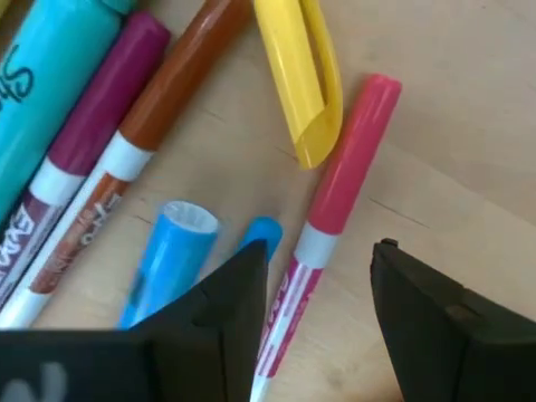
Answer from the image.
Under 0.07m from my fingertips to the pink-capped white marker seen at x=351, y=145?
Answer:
yes
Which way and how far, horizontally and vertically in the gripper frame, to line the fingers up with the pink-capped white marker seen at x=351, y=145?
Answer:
right: 0.007m and up: 0.034m
